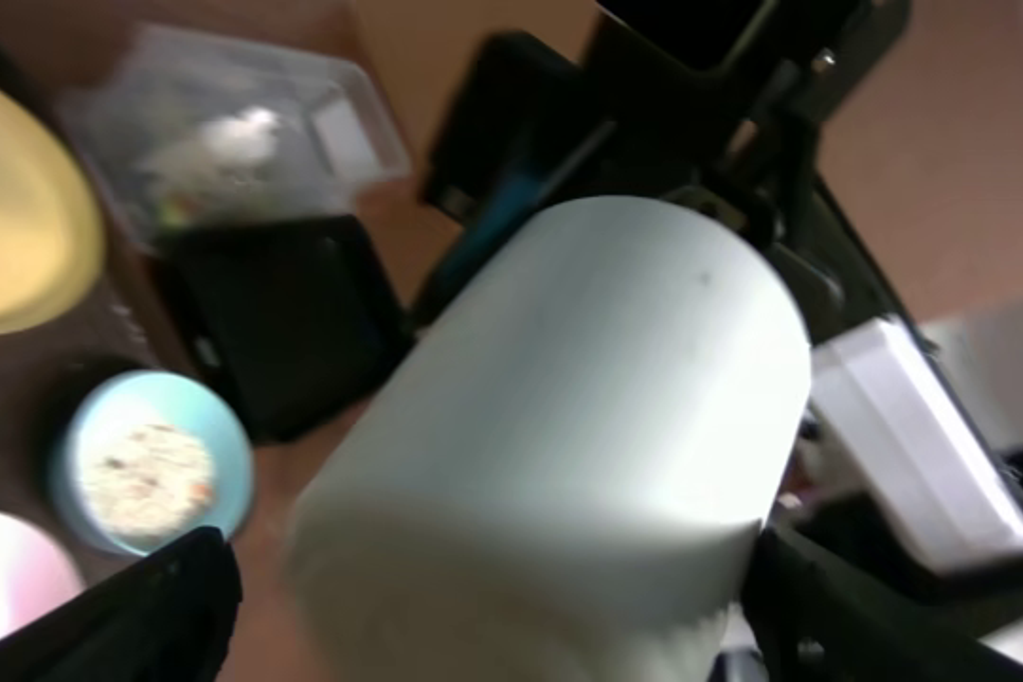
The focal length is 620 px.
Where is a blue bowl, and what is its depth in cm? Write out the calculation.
Position in the image: (139, 398)
Edge pixels: (52, 463), (251, 463)
Size in the image = 251 - 52 = 199 px
Real size ≈ 13.0 cm
Depth = focal length * real size / size in the image = 620 * 13.0 / 199 = 40.5 cm
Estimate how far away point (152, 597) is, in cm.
7.3
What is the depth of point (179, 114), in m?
0.495
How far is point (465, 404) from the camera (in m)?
0.085
